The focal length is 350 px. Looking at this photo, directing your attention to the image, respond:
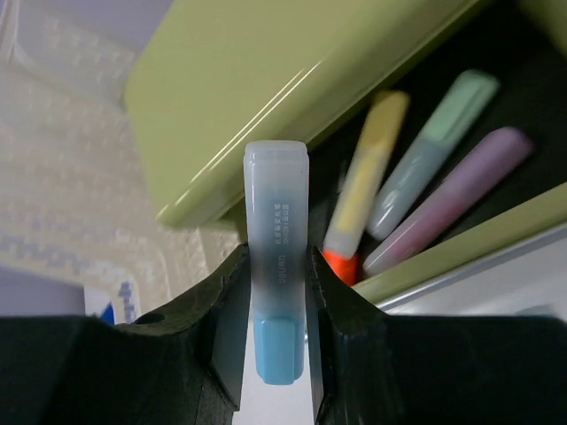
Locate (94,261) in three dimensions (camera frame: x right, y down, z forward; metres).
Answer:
(-0.291, 0.075, 0.511)

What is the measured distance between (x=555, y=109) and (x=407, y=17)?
104 millimetres

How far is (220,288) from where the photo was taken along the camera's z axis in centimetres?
9.7

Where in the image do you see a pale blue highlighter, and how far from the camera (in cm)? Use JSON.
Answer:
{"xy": [276, 213], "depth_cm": 12.6}

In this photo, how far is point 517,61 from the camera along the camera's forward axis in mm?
203

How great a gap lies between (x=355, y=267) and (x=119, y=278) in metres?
0.41

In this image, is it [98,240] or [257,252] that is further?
[98,240]

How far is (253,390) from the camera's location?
414 mm

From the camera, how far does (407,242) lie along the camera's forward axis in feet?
0.71

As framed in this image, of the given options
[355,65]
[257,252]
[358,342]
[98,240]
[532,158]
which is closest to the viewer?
[358,342]

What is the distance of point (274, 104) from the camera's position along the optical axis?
7.39 inches

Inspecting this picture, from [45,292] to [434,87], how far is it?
0.96m

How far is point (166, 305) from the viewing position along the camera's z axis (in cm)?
8.6

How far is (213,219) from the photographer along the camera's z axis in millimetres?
262

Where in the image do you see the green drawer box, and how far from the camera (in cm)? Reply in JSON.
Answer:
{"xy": [267, 80], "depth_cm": 18.9}

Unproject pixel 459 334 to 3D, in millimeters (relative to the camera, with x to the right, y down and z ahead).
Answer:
(16, 12, 33)

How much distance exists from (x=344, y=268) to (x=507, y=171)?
4.56 inches

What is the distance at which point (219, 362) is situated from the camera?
0.261ft

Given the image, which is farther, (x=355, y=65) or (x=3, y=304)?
(x=3, y=304)
